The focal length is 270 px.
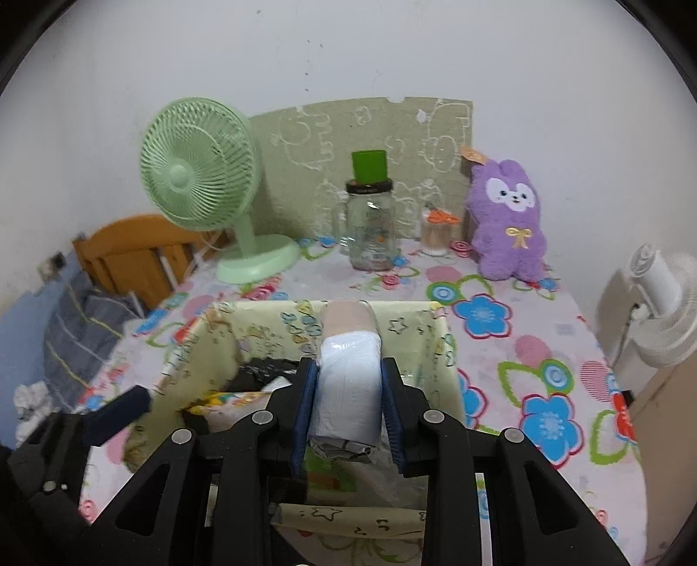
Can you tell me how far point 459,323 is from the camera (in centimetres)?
30.8

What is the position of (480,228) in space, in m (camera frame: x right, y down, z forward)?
(0.214, -0.111, 0.379)

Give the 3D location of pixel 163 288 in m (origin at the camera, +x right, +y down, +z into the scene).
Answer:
(-0.608, -0.034, 0.741)

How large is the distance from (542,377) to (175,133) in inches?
21.34

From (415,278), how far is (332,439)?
0.34 meters

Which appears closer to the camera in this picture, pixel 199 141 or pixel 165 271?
pixel 199 141

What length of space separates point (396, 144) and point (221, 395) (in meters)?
0.47

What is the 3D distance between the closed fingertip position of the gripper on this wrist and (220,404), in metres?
0.10

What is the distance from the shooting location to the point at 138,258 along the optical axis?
2.225 ft

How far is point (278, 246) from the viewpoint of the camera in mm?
496

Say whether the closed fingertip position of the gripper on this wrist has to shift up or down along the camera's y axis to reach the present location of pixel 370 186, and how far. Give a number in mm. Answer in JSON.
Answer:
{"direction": "up", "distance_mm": 191}

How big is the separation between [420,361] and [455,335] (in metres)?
0.11

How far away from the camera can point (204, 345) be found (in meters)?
0.20

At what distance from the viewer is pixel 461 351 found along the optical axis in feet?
0.89

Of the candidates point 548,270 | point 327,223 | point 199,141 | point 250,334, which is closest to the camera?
point 250,334

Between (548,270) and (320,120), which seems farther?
(320,120)

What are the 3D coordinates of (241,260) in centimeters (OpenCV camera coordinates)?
(-19.5, -7.1, 47.0)

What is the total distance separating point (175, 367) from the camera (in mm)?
162

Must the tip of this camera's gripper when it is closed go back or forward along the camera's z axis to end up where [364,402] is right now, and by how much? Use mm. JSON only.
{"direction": "back", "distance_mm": 31}

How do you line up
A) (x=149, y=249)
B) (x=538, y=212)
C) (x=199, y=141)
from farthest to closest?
(x=149, y=249) > (x=538, y=212) > (x=199, y=141)

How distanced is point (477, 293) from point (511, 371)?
14.2cm

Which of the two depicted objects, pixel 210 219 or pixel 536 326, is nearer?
pixel 536 326

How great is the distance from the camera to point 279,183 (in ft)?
1.68

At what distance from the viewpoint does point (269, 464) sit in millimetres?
63

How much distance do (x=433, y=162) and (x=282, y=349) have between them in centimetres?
41.8

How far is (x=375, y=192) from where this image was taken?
13.87 inches

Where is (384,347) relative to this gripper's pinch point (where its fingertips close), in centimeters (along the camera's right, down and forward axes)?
(3.0, 0.3, 8.2)
